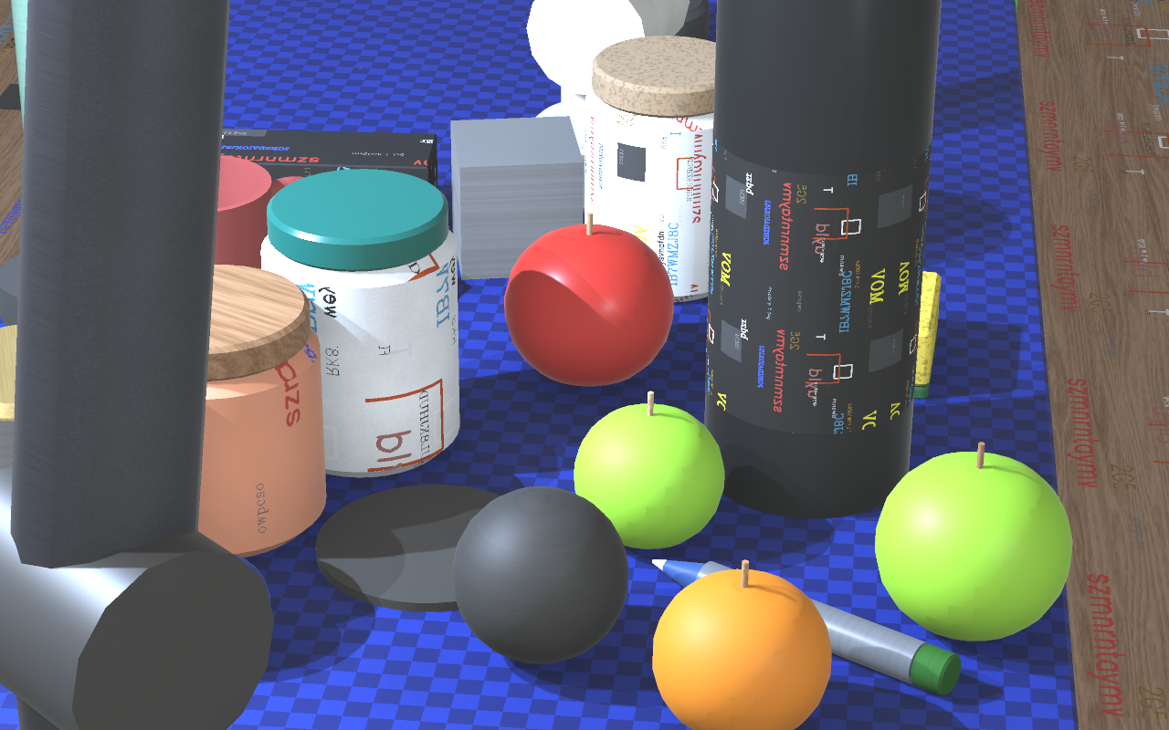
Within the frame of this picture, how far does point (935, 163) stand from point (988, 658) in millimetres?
482

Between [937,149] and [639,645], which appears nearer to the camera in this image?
[639,645]

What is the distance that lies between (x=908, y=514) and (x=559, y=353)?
0.230 metres

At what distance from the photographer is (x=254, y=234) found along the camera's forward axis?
124.5cm

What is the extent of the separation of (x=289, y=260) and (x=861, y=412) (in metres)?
0.244

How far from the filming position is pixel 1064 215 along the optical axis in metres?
2.988

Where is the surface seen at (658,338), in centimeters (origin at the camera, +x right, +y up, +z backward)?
(3.3, 1.2, -122.3)

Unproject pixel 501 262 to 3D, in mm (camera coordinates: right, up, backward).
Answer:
(-40, 50, -1342)

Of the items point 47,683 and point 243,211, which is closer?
point 47,683

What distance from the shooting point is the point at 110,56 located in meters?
0.753

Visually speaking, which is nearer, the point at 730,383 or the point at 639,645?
the point at 639,645

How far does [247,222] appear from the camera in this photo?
4.065ft

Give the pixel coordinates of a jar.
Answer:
[655, 151]

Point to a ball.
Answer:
(540,575)

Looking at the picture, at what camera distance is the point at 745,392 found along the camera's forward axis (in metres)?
1.127

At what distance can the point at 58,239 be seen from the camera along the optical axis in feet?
2.549

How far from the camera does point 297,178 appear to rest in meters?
1.284

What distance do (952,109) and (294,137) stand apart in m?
0.384

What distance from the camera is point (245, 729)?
1.004 metres
